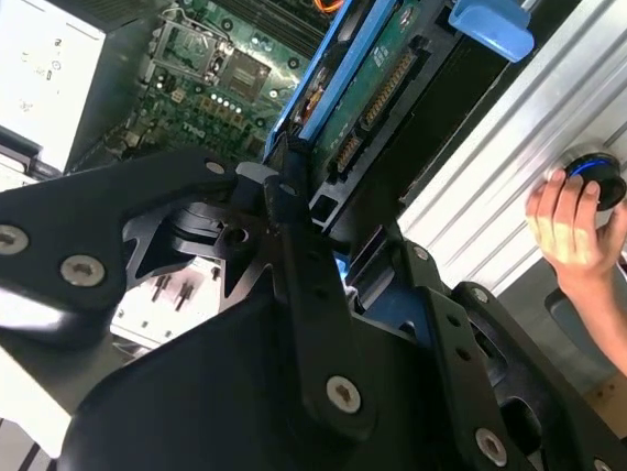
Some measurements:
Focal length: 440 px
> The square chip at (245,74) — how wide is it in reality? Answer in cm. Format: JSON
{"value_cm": 4.1}
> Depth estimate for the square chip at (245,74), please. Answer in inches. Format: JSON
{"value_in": 17.8}
